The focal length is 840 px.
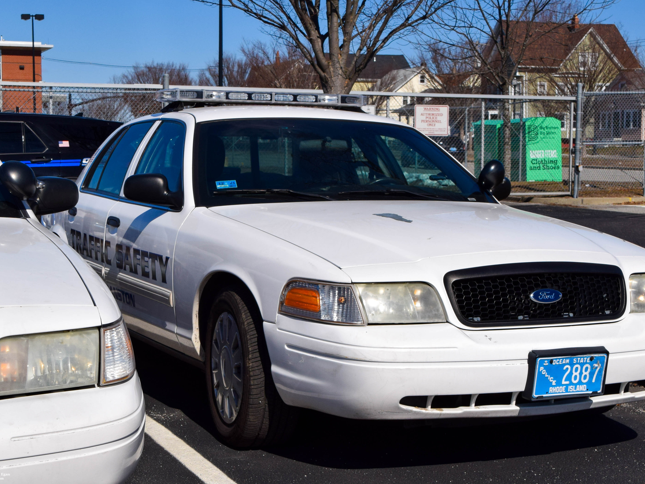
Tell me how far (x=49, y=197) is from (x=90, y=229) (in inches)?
62.5

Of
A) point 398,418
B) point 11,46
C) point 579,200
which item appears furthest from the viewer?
point 11,46

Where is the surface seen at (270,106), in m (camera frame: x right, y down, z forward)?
(-0.31, -0.82, 5.09)

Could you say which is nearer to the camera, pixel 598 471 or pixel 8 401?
pixel 8 401

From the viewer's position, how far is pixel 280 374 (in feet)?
10.8

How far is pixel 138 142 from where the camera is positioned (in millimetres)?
5274

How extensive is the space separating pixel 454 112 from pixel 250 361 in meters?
16.2

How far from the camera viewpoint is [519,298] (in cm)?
325

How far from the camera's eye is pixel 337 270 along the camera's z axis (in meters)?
3.18

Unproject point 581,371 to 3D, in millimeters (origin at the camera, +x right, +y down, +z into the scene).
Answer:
(996, 499, 3199)

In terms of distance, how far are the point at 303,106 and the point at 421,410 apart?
9.06 feet

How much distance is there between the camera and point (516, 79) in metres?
28.0

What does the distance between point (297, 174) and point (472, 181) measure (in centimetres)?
114

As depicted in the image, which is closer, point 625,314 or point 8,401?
point 8,401

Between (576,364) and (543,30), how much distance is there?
27136 millimetres

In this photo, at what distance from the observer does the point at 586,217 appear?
14034 mm

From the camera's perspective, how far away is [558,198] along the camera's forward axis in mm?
17614

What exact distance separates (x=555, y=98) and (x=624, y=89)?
125 feet

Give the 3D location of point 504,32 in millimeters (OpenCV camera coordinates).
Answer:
(4655, -5351, 21275)

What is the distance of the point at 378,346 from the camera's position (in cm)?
303

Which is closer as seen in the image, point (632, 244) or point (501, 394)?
point (501, 394)

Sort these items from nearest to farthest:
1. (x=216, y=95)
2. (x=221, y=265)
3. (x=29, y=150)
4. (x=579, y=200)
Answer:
(x=221, y=265)
(x=216, y=95)
(x=29, y=150)
(x=579, y=200)

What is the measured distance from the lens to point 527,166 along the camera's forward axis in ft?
63.5
